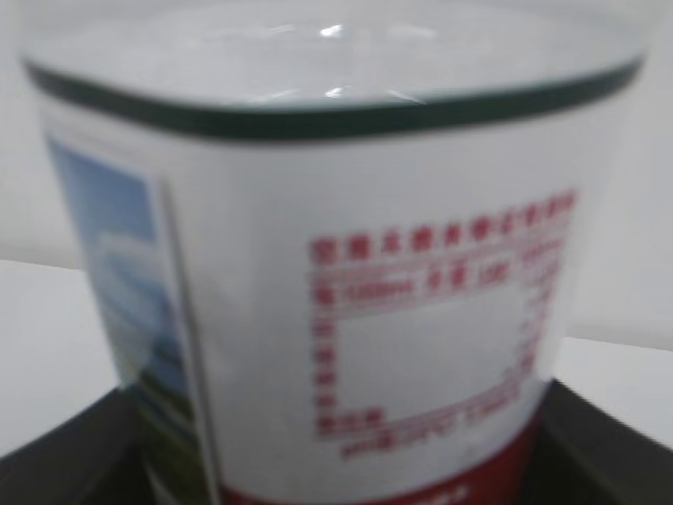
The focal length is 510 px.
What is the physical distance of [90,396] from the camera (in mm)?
263

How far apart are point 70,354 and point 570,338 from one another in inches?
11.87

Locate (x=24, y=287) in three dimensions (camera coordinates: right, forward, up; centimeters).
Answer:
(-20.1, 33.4, -3.5)

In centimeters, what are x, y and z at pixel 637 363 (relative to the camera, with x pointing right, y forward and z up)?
(18.3, 31.7, -7.9)

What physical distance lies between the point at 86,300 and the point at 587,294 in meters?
0.32

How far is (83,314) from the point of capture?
1.041 feet

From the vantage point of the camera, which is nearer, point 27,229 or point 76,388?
point 76,388

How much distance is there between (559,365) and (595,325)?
2.36 inches

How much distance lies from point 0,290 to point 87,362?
97 millimetres

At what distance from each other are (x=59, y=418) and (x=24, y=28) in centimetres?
21.7

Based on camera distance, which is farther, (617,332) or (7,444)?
(617,332)

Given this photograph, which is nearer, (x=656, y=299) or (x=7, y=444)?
(x=7, y=444)

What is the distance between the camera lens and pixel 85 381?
27.1 cm

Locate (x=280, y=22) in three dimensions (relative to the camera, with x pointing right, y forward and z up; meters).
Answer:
(-0.034, 0.302, 0.123)

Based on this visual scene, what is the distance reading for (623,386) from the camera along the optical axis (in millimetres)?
300

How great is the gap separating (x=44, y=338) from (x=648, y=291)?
37.0cm

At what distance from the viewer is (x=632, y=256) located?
32.4 centimetres

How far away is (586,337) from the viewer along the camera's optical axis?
0.35 m

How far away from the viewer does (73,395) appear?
0.864 feet

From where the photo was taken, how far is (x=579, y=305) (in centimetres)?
34.8

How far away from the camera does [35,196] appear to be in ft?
1.16
